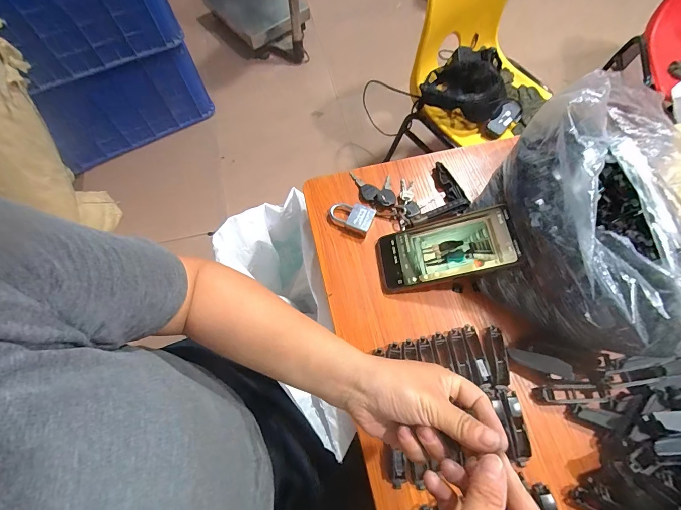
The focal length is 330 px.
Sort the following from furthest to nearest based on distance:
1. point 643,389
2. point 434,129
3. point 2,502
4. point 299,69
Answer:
1. point 299,69
2. point 434,129
3. point 643,389
4. point 2,502

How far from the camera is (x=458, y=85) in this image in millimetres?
944

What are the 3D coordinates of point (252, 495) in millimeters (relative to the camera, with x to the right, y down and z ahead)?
(-87, 238, 327)

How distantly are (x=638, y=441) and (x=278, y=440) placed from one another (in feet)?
1.308

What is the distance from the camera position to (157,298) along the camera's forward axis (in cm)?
26.8

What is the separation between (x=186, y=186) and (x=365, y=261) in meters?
1.120

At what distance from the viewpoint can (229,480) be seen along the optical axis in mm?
277

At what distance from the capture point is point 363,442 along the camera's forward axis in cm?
36.6

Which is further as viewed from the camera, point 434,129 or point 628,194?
point 434,129

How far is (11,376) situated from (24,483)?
0.164ft

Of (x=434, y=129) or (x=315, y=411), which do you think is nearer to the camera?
(x=315, y=411)

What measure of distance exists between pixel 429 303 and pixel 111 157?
1368mm

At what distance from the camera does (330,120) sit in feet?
4.268

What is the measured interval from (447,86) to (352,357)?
93.1cm

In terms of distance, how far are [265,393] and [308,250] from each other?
214 millimetres

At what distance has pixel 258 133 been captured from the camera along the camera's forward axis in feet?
4.304

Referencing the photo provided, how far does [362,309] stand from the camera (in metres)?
0.423

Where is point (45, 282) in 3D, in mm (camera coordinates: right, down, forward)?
(-167, 16, 188)

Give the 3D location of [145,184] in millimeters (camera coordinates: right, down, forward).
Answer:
(-776, -281, 1319)

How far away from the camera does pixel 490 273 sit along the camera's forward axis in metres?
0.403

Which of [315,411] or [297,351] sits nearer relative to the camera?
[297,351]

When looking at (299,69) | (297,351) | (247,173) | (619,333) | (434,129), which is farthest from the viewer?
(299,69)

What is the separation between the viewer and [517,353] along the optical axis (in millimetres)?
390
